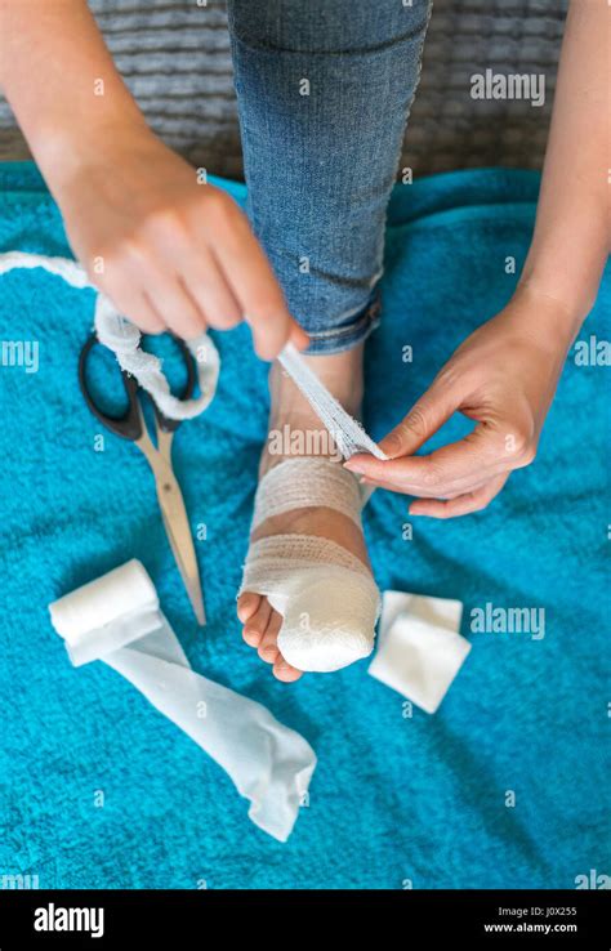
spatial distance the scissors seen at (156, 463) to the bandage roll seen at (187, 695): 137 mm
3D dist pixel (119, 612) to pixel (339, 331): 205 mm
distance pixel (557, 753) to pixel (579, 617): 81 mm
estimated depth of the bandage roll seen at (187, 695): 738 mm
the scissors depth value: 750 mm
